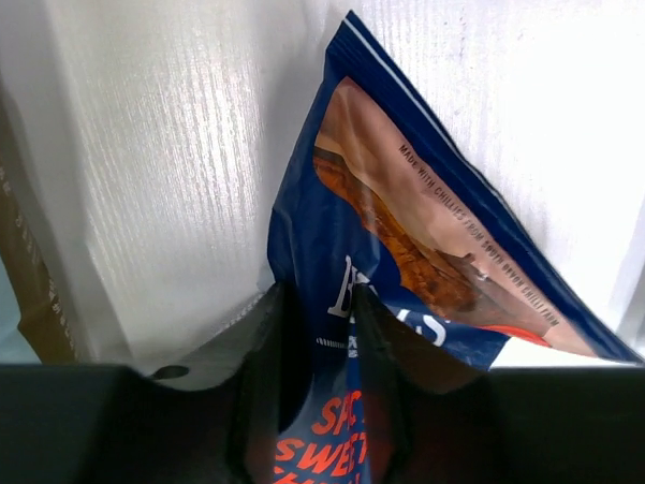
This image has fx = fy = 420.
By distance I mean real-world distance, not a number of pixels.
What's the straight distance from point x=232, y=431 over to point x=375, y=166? Straight line: 8.6 cm.
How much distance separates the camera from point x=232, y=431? It's about 5.9 cm away.
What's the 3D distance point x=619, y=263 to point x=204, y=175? I get 16.5 cm.
